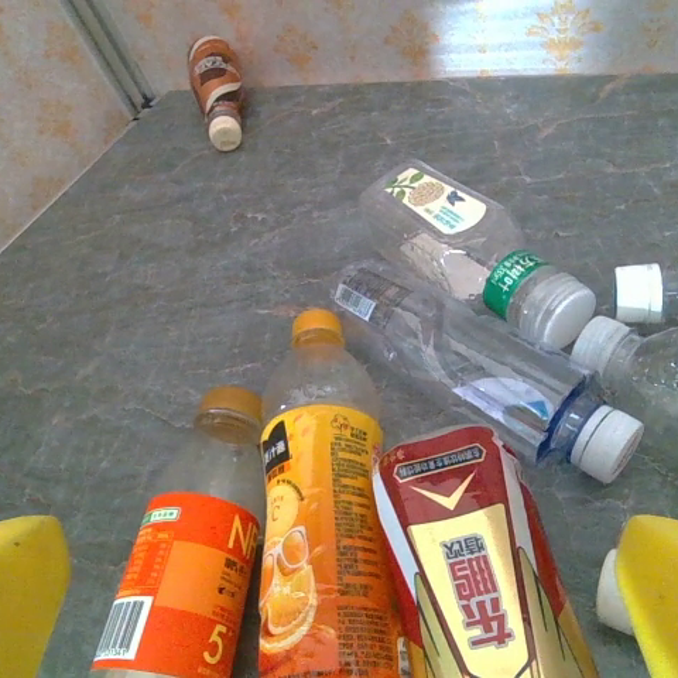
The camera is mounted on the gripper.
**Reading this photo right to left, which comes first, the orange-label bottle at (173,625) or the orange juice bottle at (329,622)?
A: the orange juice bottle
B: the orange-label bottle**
A

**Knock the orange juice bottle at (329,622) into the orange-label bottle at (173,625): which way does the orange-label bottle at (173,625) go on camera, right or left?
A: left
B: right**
A

